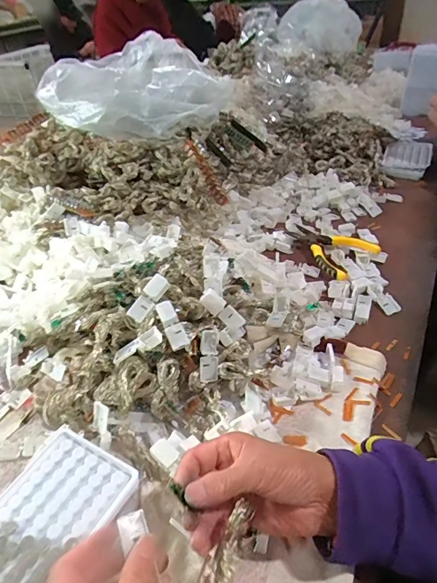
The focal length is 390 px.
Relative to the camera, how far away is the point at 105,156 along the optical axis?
0.687 meters

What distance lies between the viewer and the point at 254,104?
982mm

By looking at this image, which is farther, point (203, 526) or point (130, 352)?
point (130, 352)

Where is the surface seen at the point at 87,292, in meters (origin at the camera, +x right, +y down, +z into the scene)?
(-0.160, 0.001, 0.483)

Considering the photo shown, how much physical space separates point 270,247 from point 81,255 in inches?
12.07

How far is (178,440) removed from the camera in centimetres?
38.0

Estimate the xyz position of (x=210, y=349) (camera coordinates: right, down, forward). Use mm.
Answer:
(-8, 63, 431)

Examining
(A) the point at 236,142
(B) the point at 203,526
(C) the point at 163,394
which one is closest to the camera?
(B) the point at 203,526

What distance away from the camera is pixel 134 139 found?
0.684 metres

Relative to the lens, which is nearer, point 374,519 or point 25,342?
point 374,519

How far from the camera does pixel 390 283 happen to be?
57.4cm

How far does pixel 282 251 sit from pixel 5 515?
51.0cm

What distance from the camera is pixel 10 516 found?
327 mm

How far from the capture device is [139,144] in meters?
0.674

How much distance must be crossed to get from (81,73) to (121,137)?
159mm

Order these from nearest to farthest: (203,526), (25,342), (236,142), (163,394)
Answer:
(203,526) < (163,394) < (25,342) < (236,142)

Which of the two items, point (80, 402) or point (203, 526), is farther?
point (80, 402)

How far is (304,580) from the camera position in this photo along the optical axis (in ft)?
1.005

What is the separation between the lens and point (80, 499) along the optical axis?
335 millimetres

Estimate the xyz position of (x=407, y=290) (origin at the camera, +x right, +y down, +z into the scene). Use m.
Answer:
(0.270, -0.001, 0.563)

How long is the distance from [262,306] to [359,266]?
0.645 feet

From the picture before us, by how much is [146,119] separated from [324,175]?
358mm

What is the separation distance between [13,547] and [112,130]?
2.036 ft
